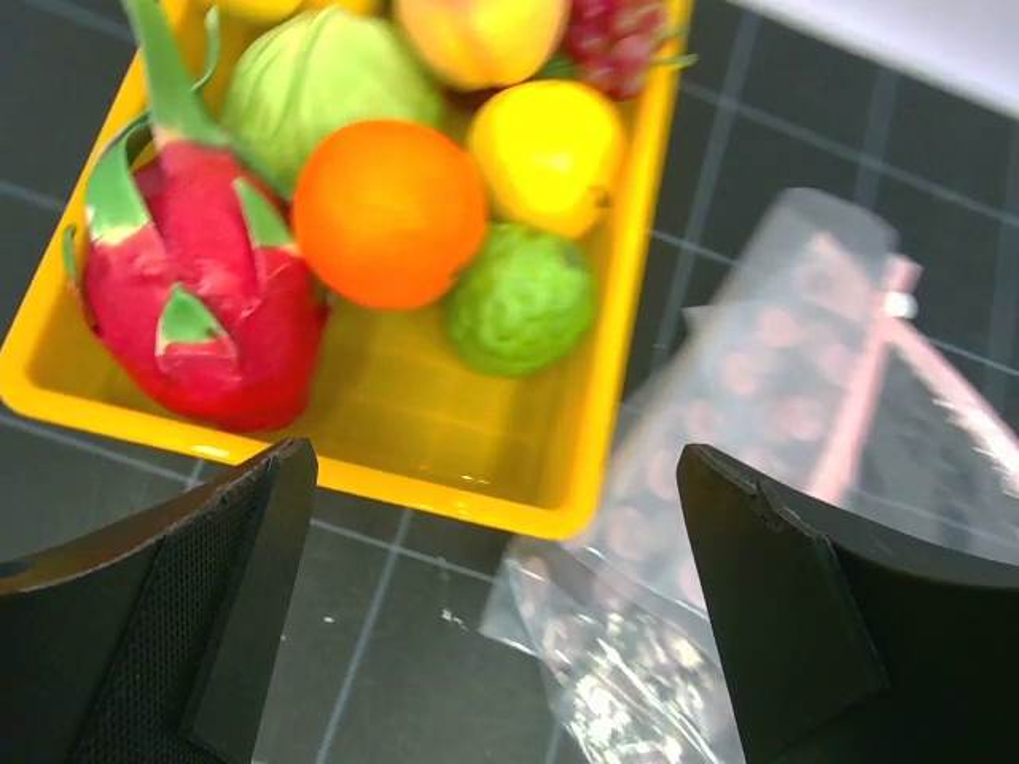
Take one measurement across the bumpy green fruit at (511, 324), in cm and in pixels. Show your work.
Physical size ≈ 7.1 cm
Endpoints: (482, 372), (563, 240)
Size in pixels = √((563 − 482)² + (372 − 240)²) = 155 px
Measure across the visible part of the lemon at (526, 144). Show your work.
Physical size ≈ 7.4 cm
Endpoints: (472, 127), (617, 175)
Size in pixels = √((617 − 472)² + (175 − 127)²) = 153 px
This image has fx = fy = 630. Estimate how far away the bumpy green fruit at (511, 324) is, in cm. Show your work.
Depth = focal length × physical size ÷ size in pixels = 630 × 7.1 ÷ 155 = 28.9 cm
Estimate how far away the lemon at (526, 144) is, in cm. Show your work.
Depth = focal length × physical size ÷ size in pixels = 630 × 7.4 ÷ 153 = 30.5 cm
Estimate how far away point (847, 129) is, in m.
0.410
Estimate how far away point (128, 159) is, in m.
0.232
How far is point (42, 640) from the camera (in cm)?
6.2
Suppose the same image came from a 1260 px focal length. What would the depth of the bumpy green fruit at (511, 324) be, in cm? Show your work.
Depth = focal length × physical size ÷ size in pixels = 1260 × 7.1 ÷ 155 = 57.7 cm
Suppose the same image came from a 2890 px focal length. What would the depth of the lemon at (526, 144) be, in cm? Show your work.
Depth = focal length × physical size ÷ size in pixels = 2890 × 7.4 ÷ 153 = 139.8 cm
